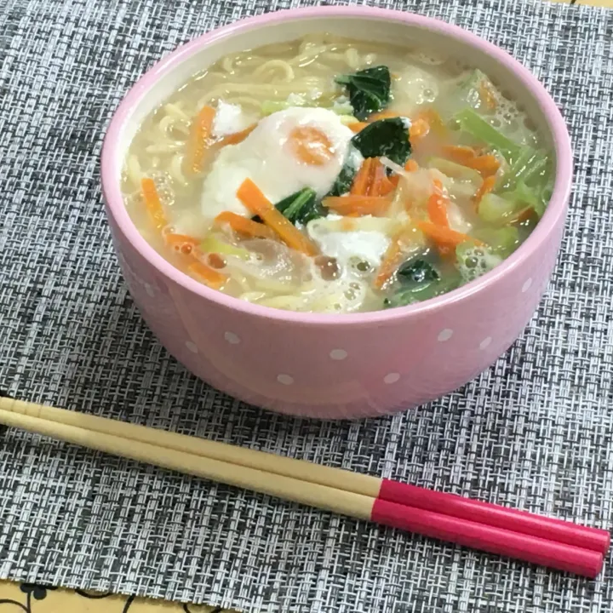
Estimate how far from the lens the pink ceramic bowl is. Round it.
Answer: 41 cm
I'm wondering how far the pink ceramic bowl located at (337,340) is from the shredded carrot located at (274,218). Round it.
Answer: 5 cm
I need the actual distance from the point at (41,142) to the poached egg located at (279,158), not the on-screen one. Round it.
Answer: 15 cm
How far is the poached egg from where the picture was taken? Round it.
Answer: 46 cm
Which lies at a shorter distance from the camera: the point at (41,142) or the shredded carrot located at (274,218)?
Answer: the shredded carrot located at (274,218)
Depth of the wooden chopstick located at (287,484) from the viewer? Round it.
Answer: 45 cm
